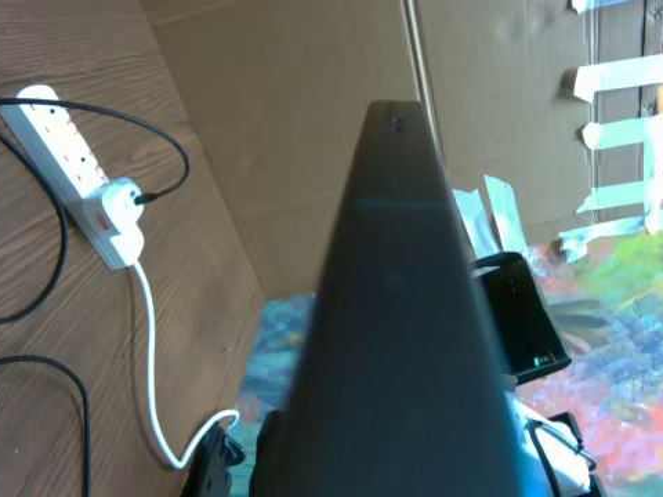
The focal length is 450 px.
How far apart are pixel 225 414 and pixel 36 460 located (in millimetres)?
338

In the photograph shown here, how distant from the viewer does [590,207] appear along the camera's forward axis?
91.8cm

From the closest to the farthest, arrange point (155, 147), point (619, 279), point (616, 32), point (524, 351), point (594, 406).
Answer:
point (524, 351) → point (155, 147) → point (616, 32) → point (619, 279) → point (594, 406)

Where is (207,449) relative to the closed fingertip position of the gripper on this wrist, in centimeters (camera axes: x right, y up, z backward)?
(-17.2, -23.9, -52.1)

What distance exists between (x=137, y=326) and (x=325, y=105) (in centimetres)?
51.0

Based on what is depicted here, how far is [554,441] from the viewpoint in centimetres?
37.7

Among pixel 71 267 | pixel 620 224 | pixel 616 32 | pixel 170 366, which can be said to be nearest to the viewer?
pixel 71 267

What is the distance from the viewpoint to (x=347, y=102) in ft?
2.738

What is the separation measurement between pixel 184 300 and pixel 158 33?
47.3cm

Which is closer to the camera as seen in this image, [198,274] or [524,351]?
[524,351]

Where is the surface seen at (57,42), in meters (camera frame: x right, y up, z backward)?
(-0.321, 0.242, -0.541)

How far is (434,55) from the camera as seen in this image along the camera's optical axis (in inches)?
30.96

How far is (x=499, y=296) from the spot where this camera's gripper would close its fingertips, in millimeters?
152

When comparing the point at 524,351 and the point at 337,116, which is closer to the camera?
the point at 524,351

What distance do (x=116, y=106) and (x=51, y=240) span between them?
25.3cm

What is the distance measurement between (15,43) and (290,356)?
33.86 inches

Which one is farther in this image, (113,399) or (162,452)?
(162,452)

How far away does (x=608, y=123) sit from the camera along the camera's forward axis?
831 millimetres

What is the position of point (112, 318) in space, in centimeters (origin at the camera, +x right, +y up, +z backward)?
(-24.8, -7.9, -52.2)

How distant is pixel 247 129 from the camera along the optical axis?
86.9 cm

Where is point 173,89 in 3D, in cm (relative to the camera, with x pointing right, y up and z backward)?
(-28.4, 28.7, -82.4)

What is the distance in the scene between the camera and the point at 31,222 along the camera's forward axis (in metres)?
0.442

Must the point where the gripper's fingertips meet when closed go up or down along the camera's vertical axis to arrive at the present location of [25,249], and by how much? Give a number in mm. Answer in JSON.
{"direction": "up", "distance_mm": 33}

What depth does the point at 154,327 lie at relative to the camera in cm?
54.5

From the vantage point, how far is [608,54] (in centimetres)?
77.2

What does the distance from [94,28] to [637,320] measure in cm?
126.3

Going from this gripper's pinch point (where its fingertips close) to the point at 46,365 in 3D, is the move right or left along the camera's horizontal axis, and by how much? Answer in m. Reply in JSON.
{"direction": "left", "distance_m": 0.263}
